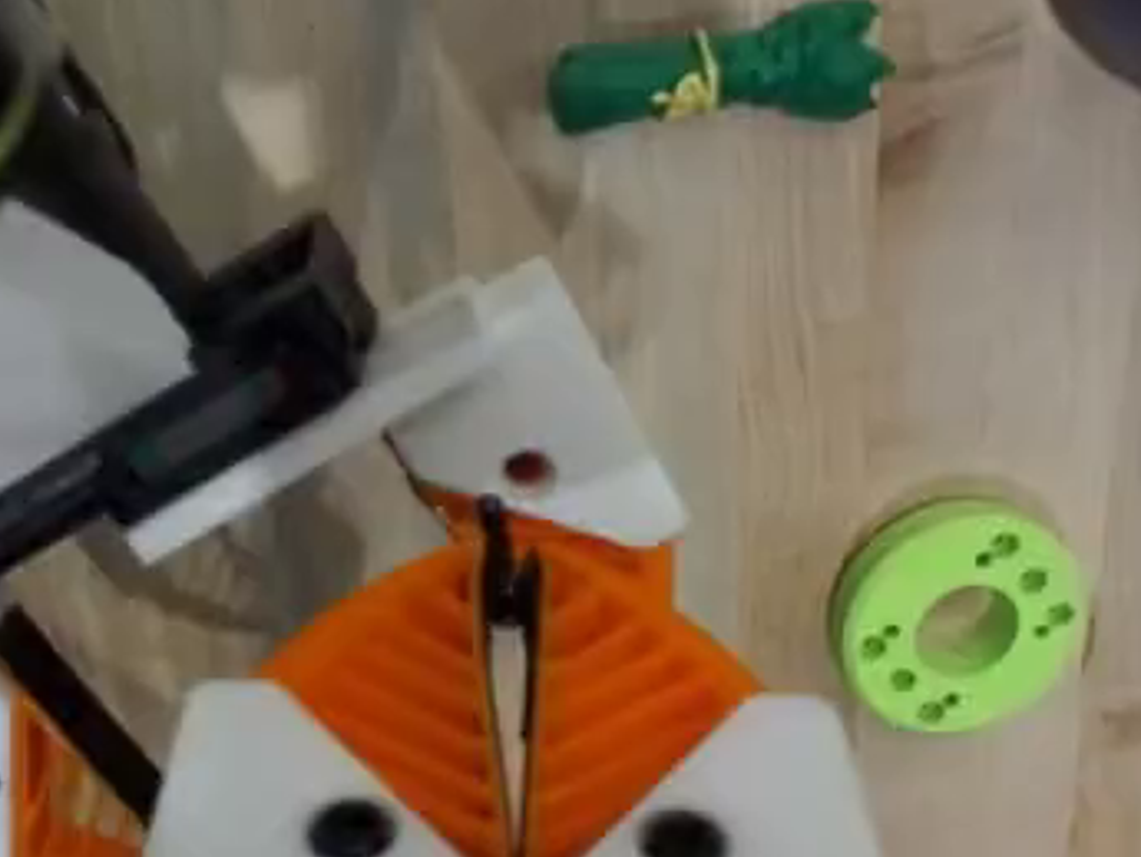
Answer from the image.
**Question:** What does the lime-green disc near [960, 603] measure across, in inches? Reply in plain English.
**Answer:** The lime-green disc near [960, 603] has a width of 3.4 in.

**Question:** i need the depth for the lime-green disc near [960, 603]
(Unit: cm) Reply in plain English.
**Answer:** The lime-green disc near [960, 603] sits 45.0 cm from the camera.

